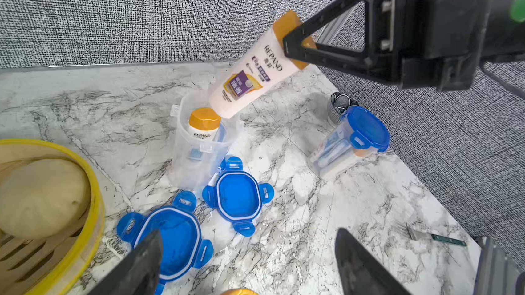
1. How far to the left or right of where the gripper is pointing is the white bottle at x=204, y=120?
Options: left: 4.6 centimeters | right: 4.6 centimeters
left: 4.6 centimeters
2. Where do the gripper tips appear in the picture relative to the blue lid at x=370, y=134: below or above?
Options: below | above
below
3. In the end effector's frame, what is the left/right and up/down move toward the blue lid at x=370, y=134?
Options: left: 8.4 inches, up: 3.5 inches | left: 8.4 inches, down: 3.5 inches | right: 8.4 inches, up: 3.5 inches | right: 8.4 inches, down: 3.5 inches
right: 8.4 inches, down: 3.5 inches
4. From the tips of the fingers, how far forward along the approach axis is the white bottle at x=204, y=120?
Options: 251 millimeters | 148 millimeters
148 millimeters
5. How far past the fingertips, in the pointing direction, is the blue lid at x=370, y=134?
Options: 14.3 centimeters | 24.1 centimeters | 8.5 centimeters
24.1 centimeters
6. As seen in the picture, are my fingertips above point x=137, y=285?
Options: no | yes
yes
